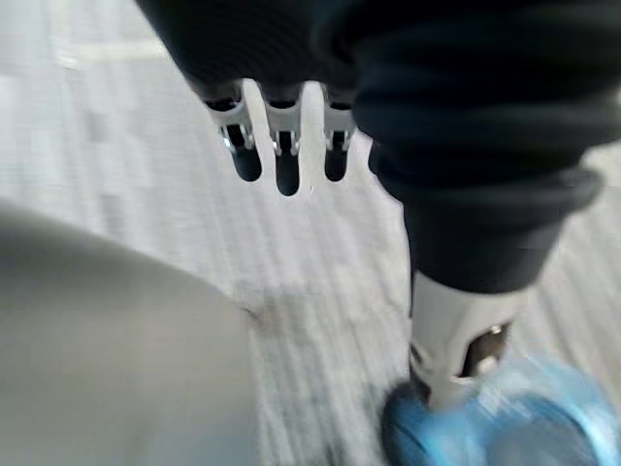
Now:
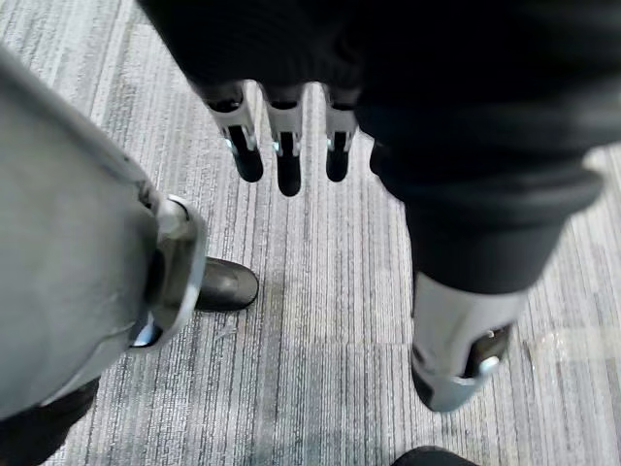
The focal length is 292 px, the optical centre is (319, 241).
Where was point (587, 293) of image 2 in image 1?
hidden
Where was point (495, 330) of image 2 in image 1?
on the gripper
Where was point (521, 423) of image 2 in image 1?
hidden
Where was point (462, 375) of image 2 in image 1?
on the gripper
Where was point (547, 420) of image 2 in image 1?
hidden
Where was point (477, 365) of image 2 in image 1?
on the gripper
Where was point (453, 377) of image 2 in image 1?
on the gripper
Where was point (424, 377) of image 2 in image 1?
on the gripper
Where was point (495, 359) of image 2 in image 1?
on the gripper
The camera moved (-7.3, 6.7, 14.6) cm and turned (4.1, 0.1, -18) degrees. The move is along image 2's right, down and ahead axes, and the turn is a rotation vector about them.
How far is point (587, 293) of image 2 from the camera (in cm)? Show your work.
In image 1: hidden, so can't triangulate
Depth by eye ≈ 54.3 cm
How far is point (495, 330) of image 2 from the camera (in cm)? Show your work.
In image 1: it moves with the camera, so can't triangulate
Depth by eye ≈ 6.6 cm
